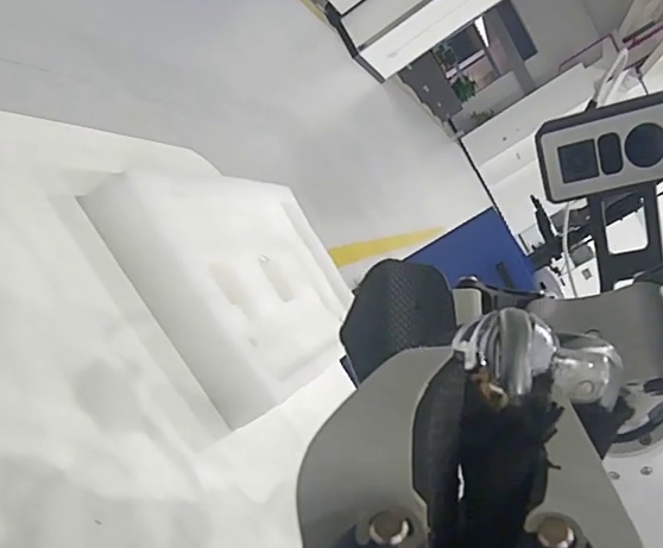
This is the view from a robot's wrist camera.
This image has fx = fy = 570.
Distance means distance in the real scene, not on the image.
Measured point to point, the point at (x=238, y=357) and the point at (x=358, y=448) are 1.2 ft apart.
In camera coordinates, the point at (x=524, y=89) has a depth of 25.0 ft.
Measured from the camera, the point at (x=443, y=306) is 0.7 ft away.
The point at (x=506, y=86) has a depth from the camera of 25.1 ft.
